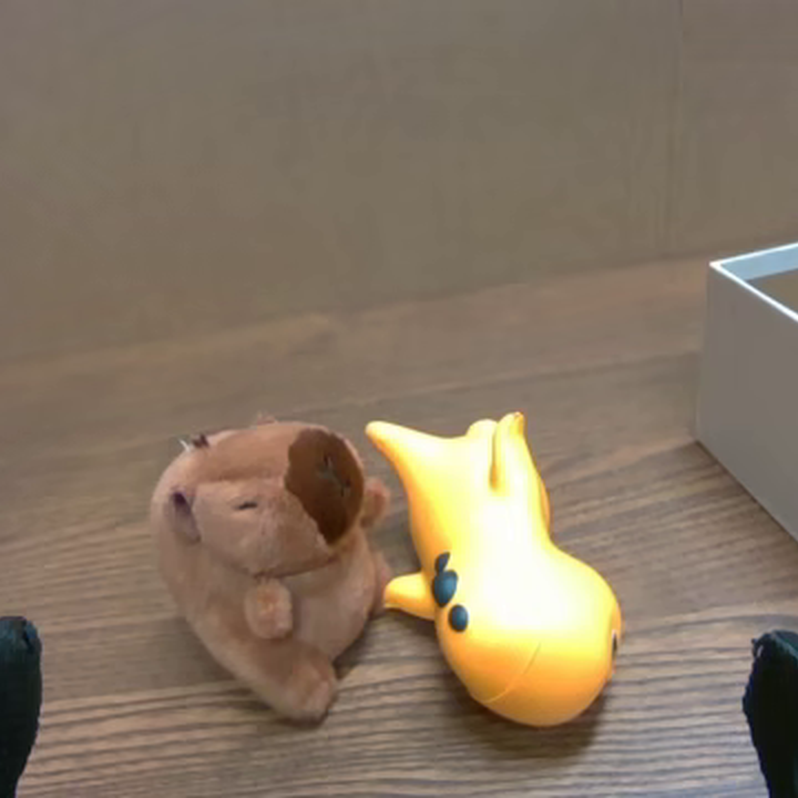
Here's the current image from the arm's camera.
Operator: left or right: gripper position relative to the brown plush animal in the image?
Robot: right
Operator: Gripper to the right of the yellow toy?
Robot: no
